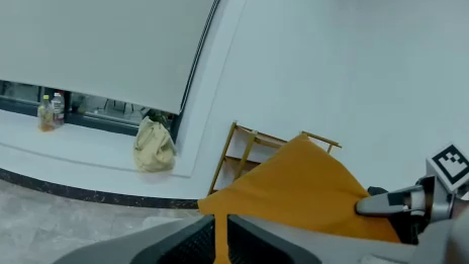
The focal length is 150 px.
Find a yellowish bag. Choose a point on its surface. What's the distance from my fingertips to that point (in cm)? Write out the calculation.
Where the fingertips would meet: pixel (234, 214), depth ≈ 11.0 cm
Yellowish bag: pixel (156, 152), depth ≈ 67.9 cm
Forward = object depth - fingertip depth = 67.9 - 11.0 = 56.9 cm
Right of the fingertips ≈ -32.3 cm
Down from the fingertips ≈ -1.8 cm
Distance = sqrt(forward^2 + right^2 + down^2) = sqrt(56.9^2 + (-32.3)^2 + (-1.8)^2) = 65.5 cm
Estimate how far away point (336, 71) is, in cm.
108.0
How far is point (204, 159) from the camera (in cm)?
94.3
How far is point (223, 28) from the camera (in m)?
0.70
